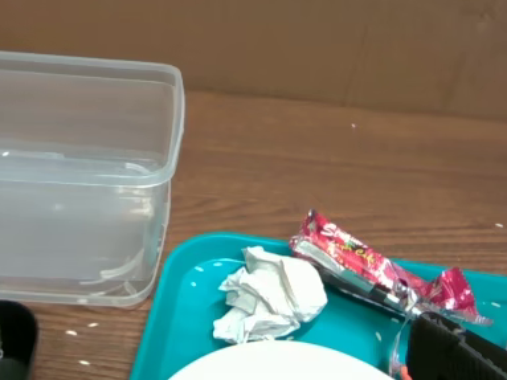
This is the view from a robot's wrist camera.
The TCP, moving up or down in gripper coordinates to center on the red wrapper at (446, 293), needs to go 4.4 inches down.
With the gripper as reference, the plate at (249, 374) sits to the right.
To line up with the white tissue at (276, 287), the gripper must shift right.
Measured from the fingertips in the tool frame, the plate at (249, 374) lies 1.0 inches right, 5.4 inches down and 3.9 inches forward.
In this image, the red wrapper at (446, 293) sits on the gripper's right.
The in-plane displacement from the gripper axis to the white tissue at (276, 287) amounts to 1.8 inches right and 4.5 inches down.
